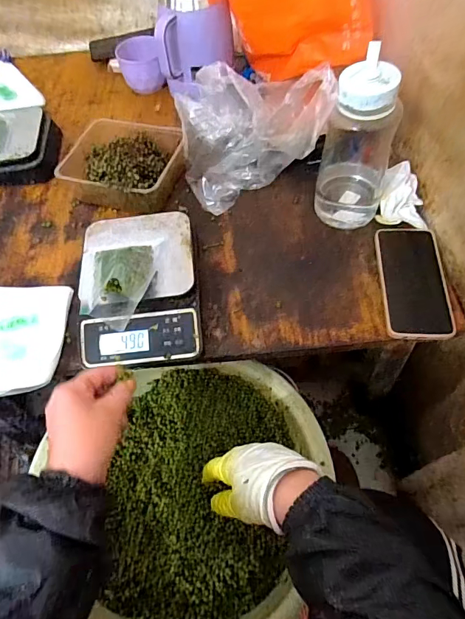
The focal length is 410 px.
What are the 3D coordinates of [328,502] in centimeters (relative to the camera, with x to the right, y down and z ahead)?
(7.9, 15.8, 33.9)

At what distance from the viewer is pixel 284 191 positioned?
26.22 inches

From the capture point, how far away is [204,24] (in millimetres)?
696

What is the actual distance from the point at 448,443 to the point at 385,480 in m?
0.211

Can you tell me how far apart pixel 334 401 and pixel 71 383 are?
0.650 meters

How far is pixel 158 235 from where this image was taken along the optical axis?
1.828 feet

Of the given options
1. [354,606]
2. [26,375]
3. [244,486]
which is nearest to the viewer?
[354,606]

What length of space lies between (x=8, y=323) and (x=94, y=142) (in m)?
0.330

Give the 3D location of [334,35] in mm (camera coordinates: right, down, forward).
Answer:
(161, -433, 651)

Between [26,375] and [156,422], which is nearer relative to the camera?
[26,375]

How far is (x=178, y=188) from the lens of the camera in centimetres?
65.0

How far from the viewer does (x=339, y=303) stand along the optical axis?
54.2 centimetres

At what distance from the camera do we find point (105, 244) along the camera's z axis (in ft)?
1.812

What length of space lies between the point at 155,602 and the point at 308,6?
2.771 feet

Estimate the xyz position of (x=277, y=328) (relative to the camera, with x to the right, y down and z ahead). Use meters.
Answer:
(0.058, 0.024, 0.526)

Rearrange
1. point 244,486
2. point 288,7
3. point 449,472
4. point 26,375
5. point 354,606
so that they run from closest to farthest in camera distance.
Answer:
point 354,606, point 244,486, point 26,375, point 449,472, point 288,7

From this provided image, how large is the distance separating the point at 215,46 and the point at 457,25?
0.406 meters

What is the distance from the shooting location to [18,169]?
2.212ft

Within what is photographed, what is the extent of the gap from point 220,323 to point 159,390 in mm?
164

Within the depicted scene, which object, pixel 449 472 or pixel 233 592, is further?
pixel 449 472

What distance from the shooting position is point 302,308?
542mm

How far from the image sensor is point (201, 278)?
1.886 ft

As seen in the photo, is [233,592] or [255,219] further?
[255,219]
